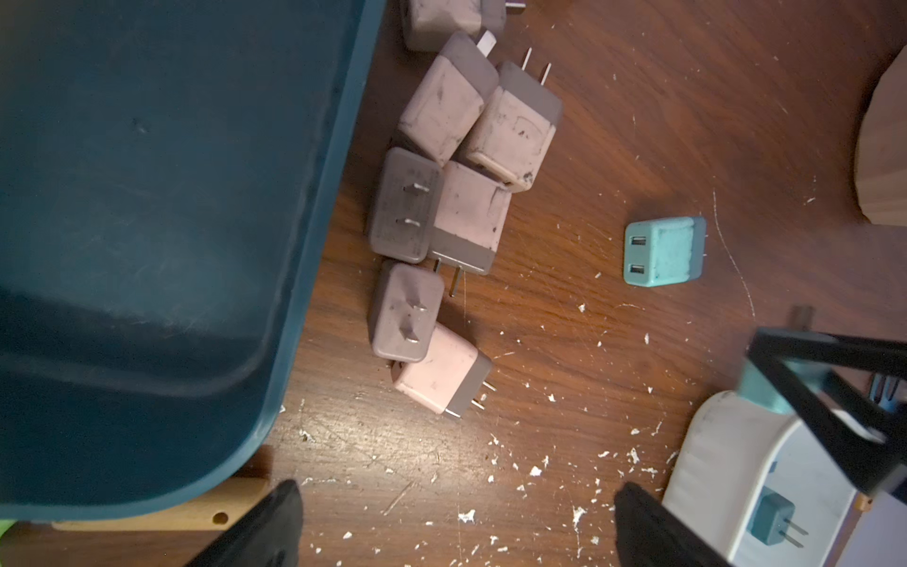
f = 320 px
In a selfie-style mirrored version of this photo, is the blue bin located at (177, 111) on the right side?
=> yes
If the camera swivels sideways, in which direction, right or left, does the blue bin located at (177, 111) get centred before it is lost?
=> left
